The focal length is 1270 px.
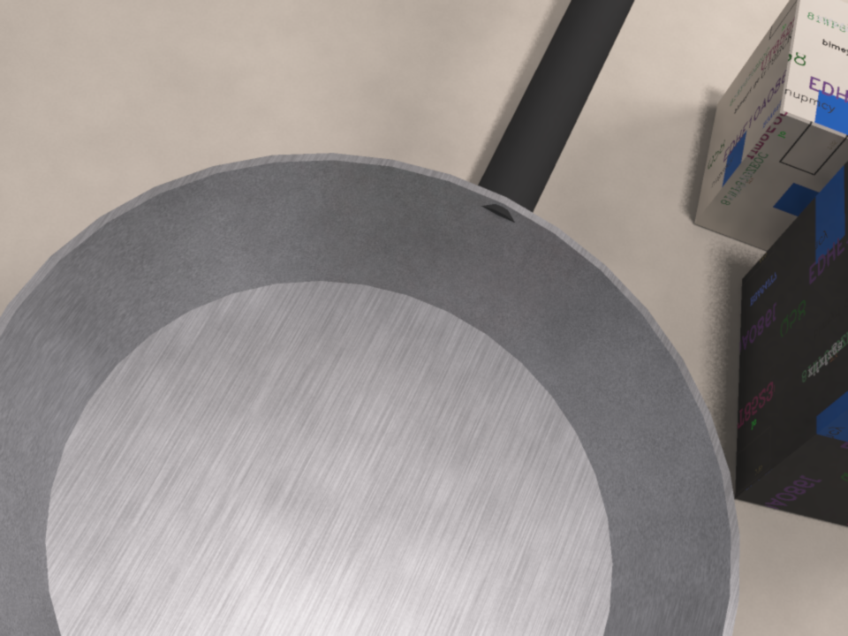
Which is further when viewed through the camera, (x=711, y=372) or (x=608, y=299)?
(x=711, y=372)

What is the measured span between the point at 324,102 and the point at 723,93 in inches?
7.02

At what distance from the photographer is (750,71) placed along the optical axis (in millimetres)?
511

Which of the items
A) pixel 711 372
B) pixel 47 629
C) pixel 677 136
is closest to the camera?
pixel 47 629

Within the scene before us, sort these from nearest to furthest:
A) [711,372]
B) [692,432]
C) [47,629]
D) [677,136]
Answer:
[47,629], [692,432], [711,372], [677,136]

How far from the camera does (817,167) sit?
1.532ft

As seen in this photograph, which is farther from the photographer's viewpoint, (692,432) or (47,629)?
(692,432)

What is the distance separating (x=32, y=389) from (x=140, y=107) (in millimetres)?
136

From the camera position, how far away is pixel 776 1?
588 mm

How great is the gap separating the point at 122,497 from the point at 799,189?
0.892 feet

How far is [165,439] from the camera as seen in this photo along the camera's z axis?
41.3 centimetres

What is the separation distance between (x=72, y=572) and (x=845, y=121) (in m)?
0.305

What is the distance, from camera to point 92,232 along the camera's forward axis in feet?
1.302

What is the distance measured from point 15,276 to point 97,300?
0.147 feet

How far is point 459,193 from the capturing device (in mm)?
440

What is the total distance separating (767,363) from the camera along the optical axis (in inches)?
18.04

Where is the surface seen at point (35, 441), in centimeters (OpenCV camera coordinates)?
(-12.0, 3.8, 39.0)

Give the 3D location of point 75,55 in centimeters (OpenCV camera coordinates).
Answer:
(-13.3, -10.0, 48.2)

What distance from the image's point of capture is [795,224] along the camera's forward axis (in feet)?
1.526

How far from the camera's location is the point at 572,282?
44.1 centimetres

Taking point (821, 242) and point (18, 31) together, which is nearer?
point (821, 242)

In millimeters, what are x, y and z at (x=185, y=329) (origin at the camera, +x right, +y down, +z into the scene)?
(-82, 4, 434)

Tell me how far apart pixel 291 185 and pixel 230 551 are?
0.407ft
